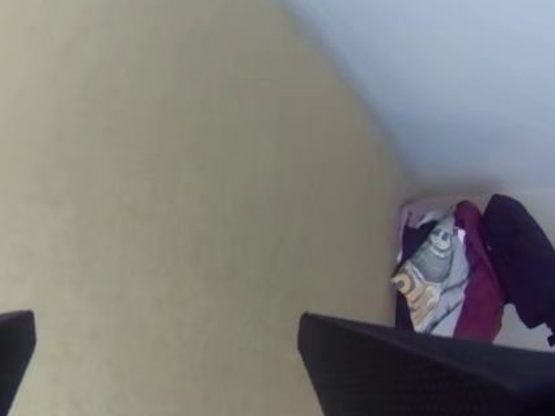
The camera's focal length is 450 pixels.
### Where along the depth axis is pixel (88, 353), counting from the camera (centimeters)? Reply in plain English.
The range from the camera to pixel (88, 353) is 26.2 centimeters.

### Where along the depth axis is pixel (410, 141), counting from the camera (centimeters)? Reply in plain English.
The range from the camera to pixel (410, 141) is 102.0 centimeters.

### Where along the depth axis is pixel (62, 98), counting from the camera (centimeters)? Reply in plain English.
The range from the camera to pixel (62, 98) is 25.5 centimeters.

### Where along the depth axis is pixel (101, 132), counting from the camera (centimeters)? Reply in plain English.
The range from the camera to pixel (101, 132) is 28.1 centimeters.

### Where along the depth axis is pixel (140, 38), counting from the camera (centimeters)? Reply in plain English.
The range from the camera to pixel (140, 38) is 31.6 centimeters.

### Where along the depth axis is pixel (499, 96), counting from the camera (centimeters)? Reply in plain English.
The range from the camera to pixel (499, 96) is 79.3 centimeters.

